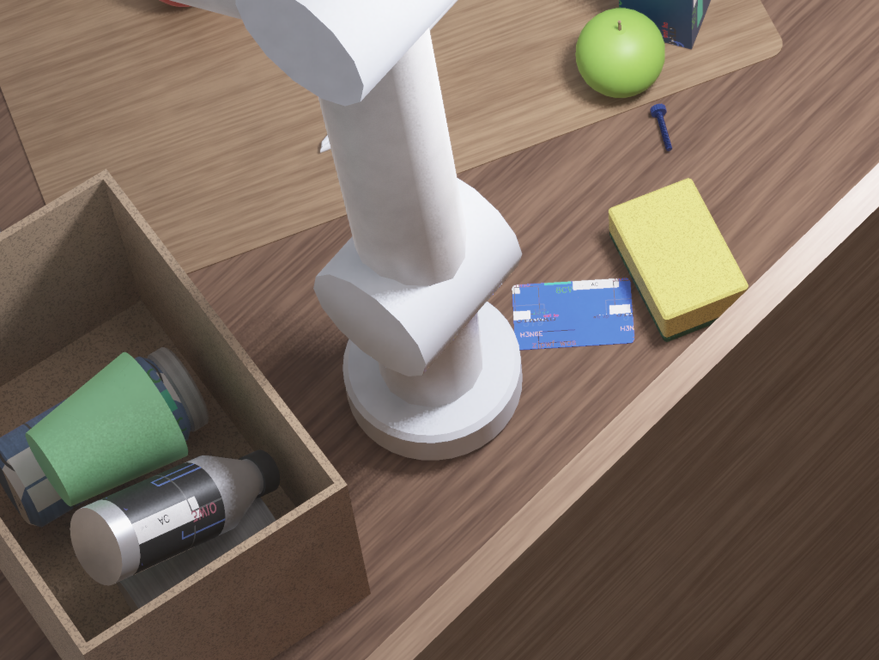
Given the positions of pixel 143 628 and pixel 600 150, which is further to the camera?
pixel 600 150

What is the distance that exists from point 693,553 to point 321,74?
442 mm

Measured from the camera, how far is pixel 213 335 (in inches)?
80.03

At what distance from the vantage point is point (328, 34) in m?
1.705

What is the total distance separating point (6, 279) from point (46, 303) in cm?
5.9

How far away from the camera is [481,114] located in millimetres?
2276

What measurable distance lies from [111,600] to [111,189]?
0.285m

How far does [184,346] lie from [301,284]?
0.108 metres

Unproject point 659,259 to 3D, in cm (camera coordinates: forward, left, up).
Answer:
(216.5, -15.8, 5.1)

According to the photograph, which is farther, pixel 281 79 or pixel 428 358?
pixel 281 79

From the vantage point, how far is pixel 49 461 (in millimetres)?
1993

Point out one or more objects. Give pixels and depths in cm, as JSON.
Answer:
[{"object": "card", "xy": [572, 314], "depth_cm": 218.7}, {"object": "bolt", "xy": [659, 114], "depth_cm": 225.7}]

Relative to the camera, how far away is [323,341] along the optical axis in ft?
7.189

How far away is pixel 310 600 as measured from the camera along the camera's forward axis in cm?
203.9

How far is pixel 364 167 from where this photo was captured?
73.28 inches

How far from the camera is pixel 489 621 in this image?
176.6 cm

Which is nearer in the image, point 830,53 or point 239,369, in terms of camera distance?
point 239,369

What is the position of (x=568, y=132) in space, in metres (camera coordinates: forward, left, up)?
(2.264, -0.097, 0.148)
